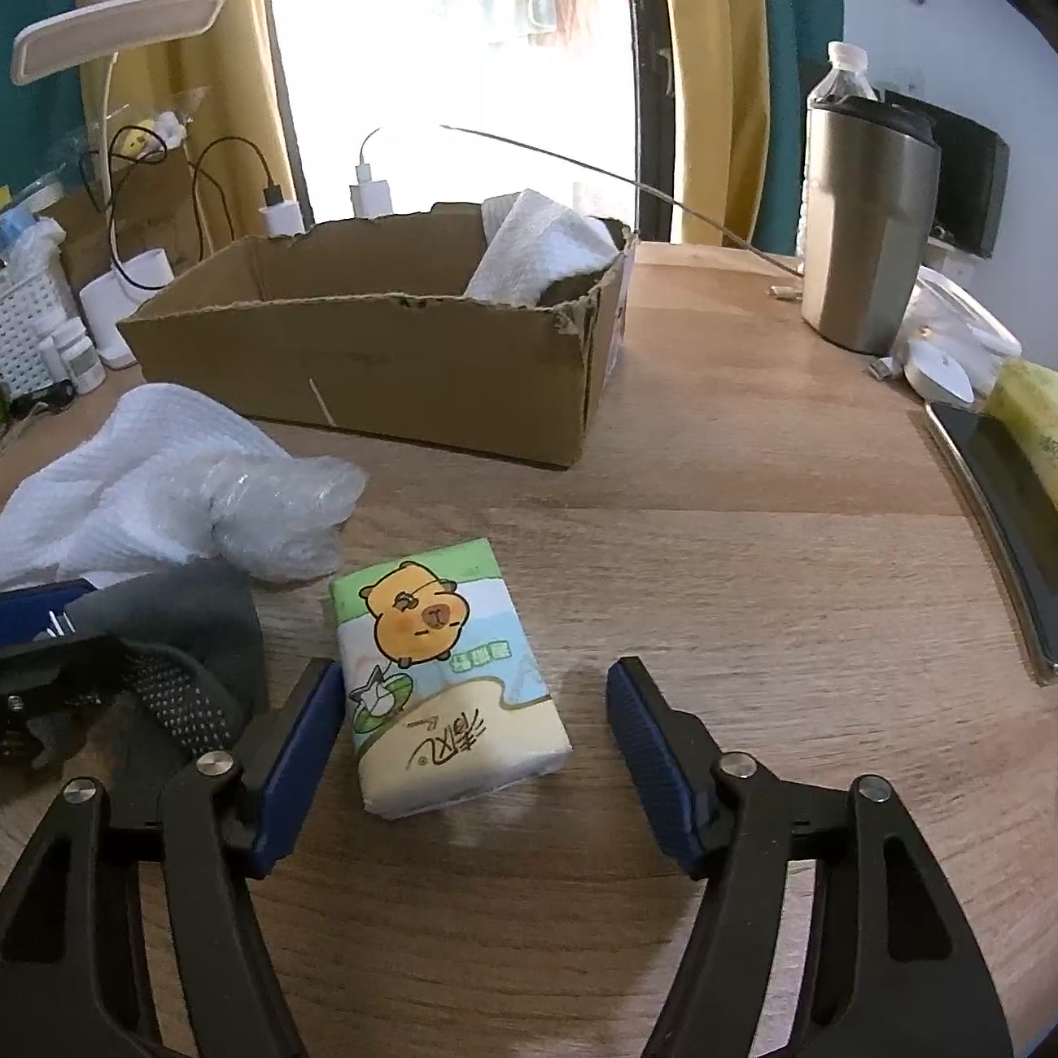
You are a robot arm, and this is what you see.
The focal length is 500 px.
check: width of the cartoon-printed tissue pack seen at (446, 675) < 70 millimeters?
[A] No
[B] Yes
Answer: [B] Yes
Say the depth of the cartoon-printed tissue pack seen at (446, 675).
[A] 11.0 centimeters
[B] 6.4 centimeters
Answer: [A] 11.0 centimeters
